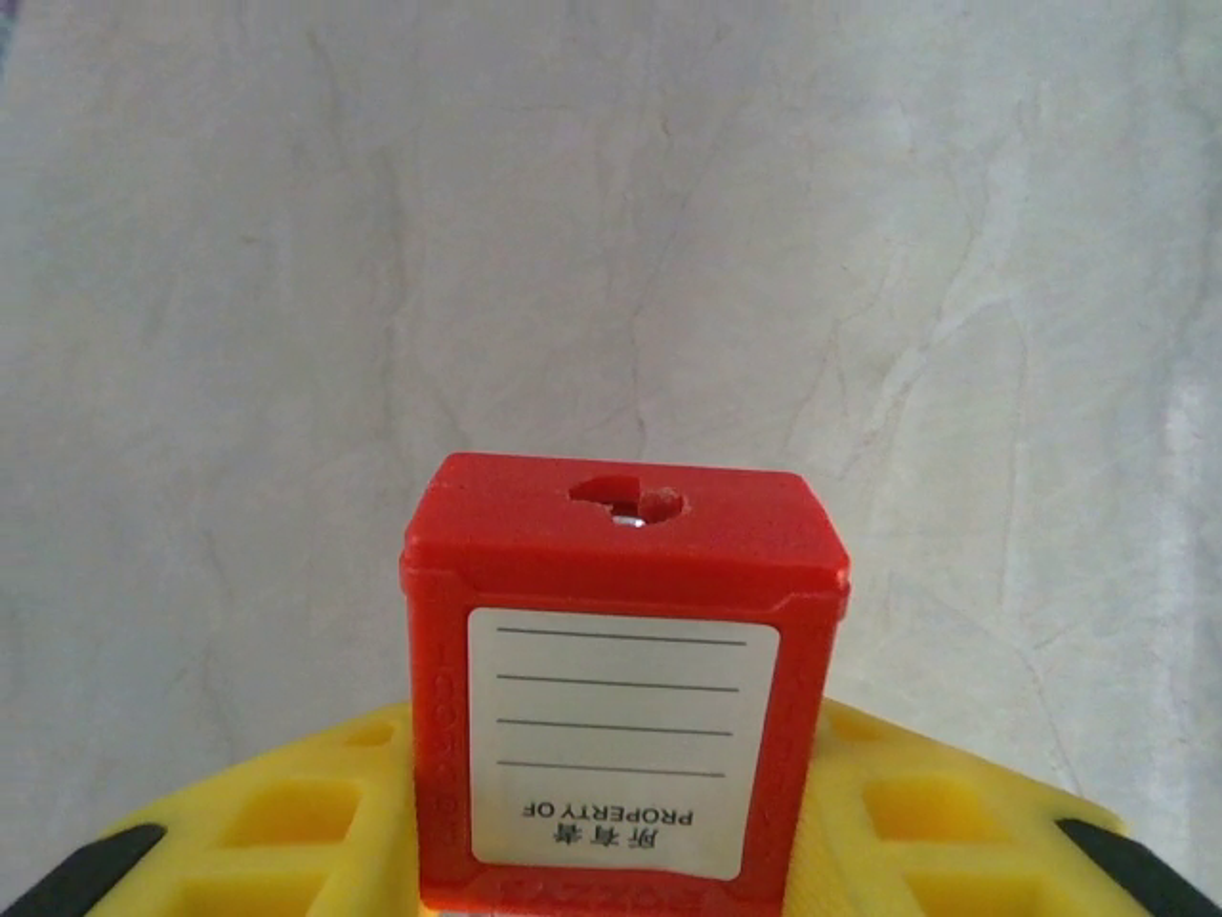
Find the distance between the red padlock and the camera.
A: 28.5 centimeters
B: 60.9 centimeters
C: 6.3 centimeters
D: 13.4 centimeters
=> C
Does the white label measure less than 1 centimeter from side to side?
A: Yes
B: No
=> B
